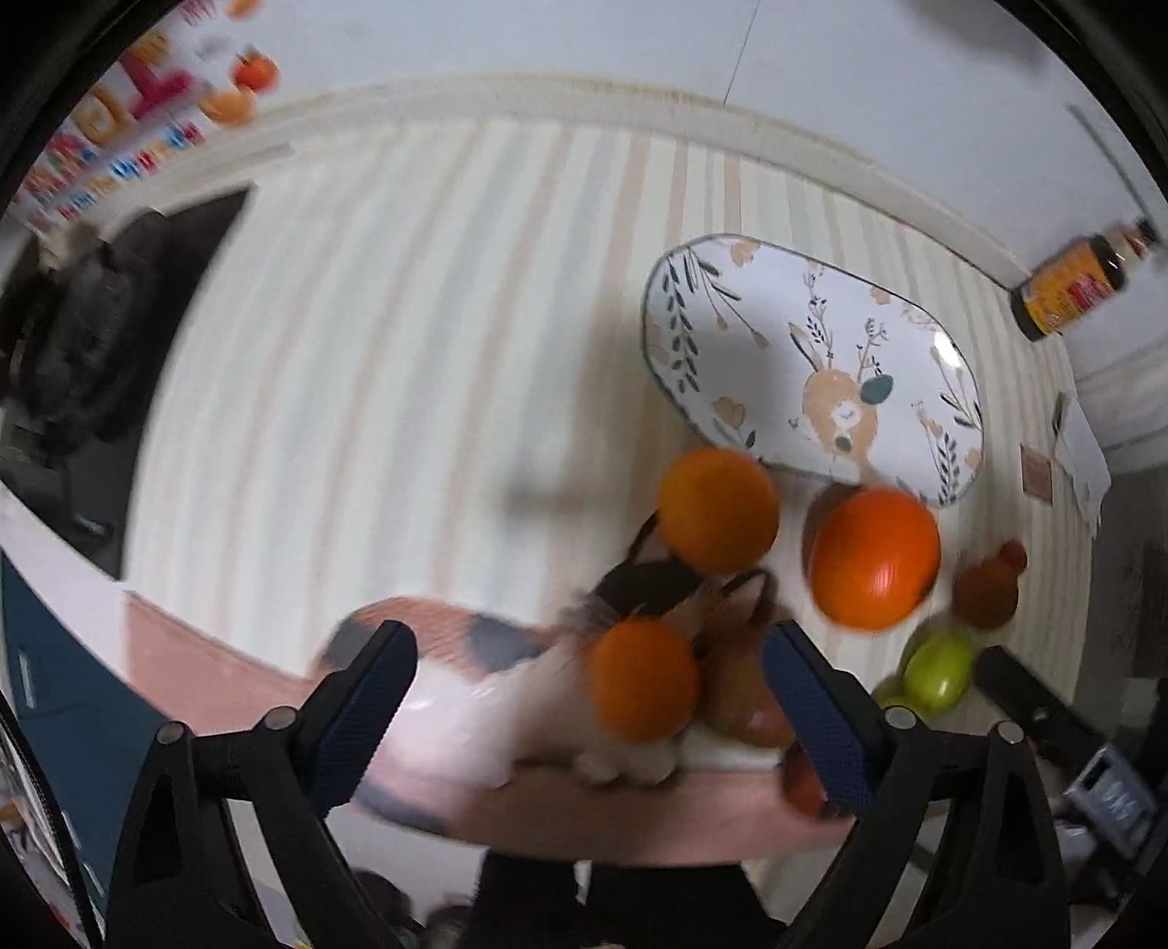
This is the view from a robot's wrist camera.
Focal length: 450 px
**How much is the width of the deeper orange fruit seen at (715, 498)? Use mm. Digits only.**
57

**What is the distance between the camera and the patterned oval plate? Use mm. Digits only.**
257

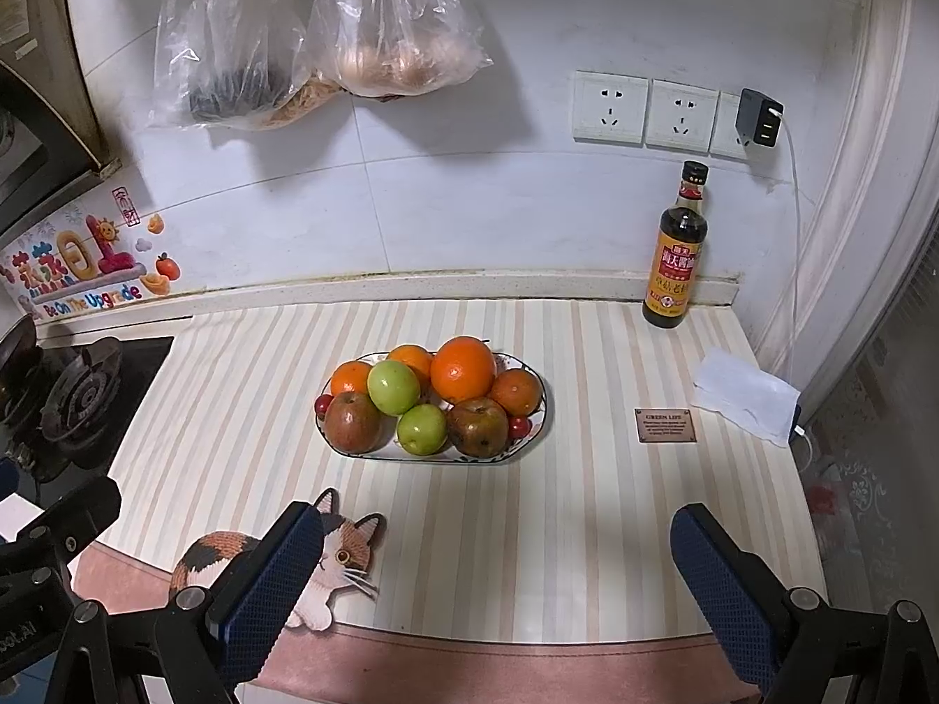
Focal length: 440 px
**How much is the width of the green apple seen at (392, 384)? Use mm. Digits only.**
55

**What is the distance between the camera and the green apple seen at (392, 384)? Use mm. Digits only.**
453

